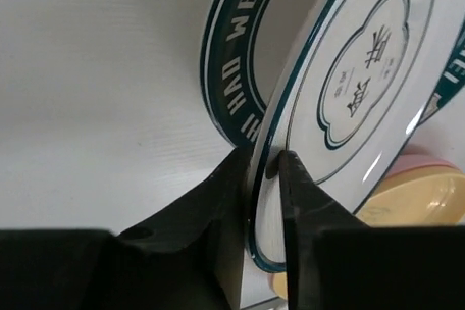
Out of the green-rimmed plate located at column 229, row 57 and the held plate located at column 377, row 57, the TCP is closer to the green-rimmed plate.
